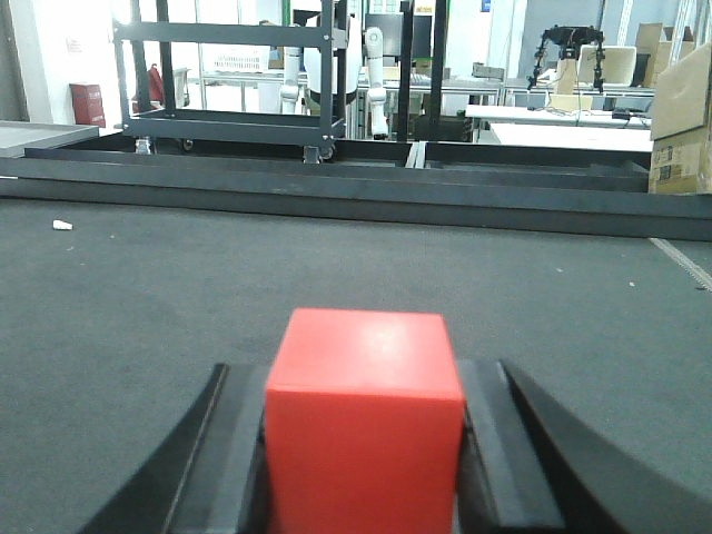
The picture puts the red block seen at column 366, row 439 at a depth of 3.5in.
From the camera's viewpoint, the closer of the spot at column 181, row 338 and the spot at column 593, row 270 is the spot at column 181, row 338.
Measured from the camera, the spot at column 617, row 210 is 36.0in away.
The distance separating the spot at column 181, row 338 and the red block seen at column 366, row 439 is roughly 21.6in.
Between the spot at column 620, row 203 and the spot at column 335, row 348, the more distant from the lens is the spot at column 620, row 203.
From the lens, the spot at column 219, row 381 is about 3.9in away.
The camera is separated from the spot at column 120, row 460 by 16.8in.
